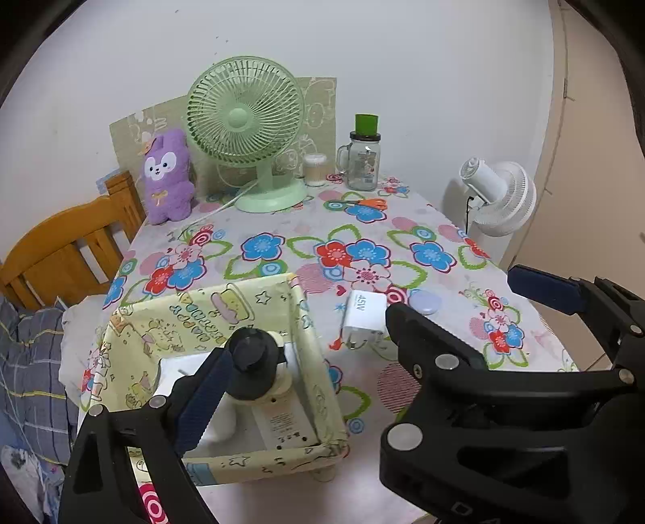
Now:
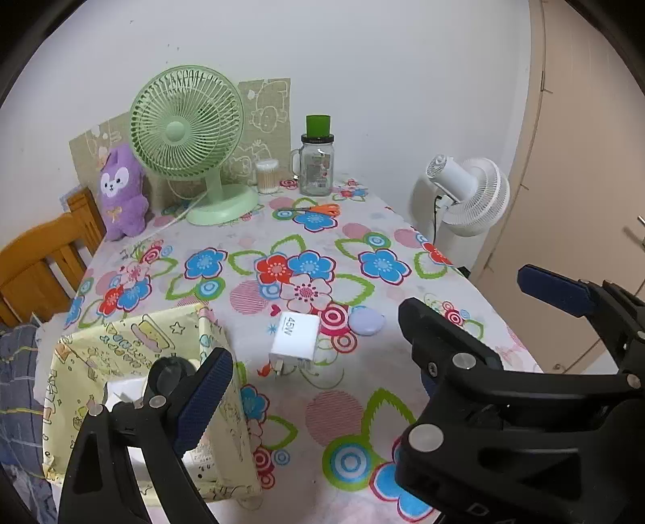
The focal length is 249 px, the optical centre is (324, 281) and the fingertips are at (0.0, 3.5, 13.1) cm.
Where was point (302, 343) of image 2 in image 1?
[374, 317]
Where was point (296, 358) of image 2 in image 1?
[369, 331]
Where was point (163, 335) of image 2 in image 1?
[246, 305]
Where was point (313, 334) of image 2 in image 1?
[383, 310]
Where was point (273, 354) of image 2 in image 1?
[347, 327]
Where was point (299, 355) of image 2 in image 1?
[373, 328]
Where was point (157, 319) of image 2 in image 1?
[242, 287]
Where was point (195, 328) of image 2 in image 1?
[281, 299]
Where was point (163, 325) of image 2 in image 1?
[248, 294]
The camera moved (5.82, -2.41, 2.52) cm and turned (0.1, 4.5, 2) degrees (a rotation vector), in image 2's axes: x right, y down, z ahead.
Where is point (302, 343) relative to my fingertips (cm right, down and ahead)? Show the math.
In image 1: (374, 317)
Lens distortion: small
Without the rotation = (374, 317) rotated by (-0.1, -4.5, -2) degrees = (355, 316)
Shift in x = 355 - 302 = 53 px
Pixels from centre = 355 - 324 = 31 px
Depth = (focal length * move right - pixels from centre * move ahead) / shift = (249 * 5.82 - 31 * 2.52) / 53 = (1449.18 - 78.12) / 53 = 1371.06 / 53 = 25.9 cm
Right of the camera = (x - centre x) * depth / focal length = (302 - 324) * 25.9 / 249 = -2.3 cm
Down from the camera = (y - centre y) * depth / focal length = (343 - 281) * 25.9 / 249 = 6.4 cm
Offset = (right, down, depth) - fingertips = (-2.3, 6.4, 25.9) - (0.0, 3.5, 13.1) = (-2.3, 2.9, 12.8) cm
Between the fingers? no
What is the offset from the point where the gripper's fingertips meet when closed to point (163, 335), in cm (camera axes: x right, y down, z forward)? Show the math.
In image 1: (246, 305)
Lens distortion: too large to triangulate
Depth by eye ≈ 18.7 cm
Right of the camera ≈ -14.6 cm
Down from the camera ≈ 4.8 cm
Offset = (right, down, depth) - fingertips = (-14.6, 4.8, 18.7) - (0.0, 3.5, 13.1) = (-14.6, 1.3, 5.6) cm
Between the fingers? no
